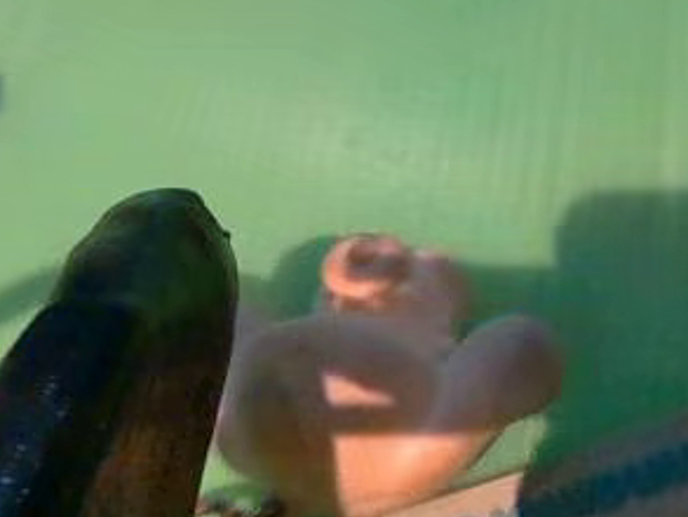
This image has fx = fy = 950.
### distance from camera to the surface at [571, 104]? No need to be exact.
15 cm.

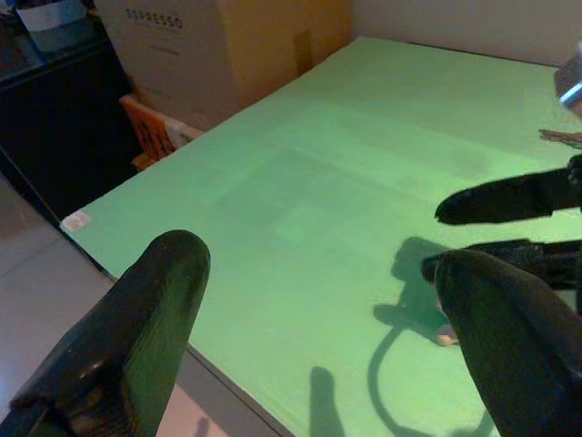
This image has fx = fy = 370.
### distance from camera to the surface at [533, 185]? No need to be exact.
20 cm.

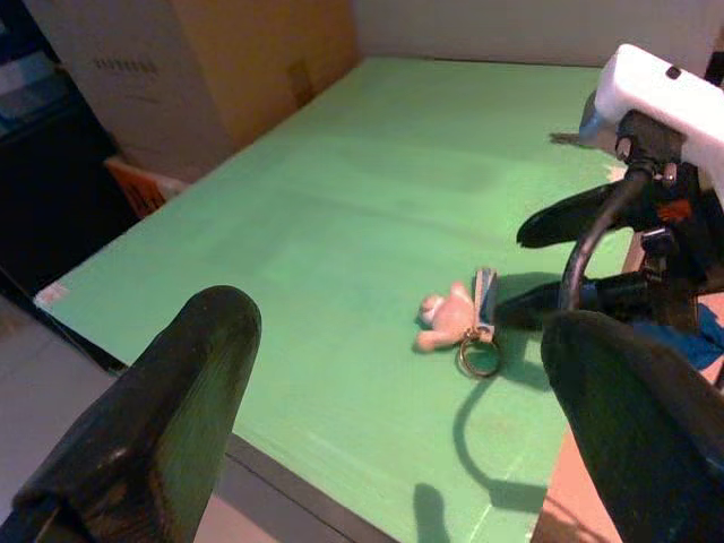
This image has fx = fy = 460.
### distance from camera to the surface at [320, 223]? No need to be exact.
43 cm.

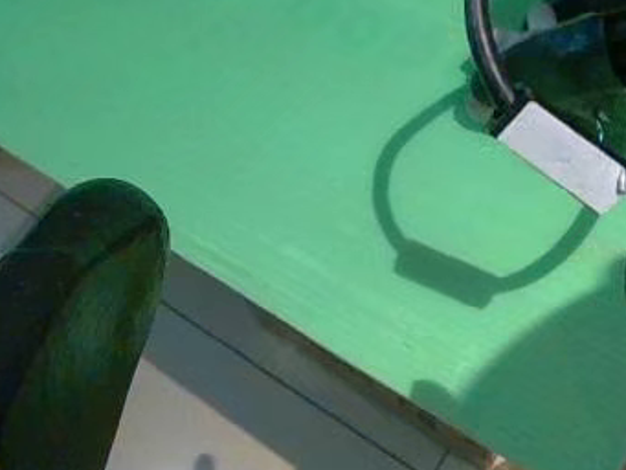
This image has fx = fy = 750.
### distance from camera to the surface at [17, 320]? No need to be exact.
7 cm.

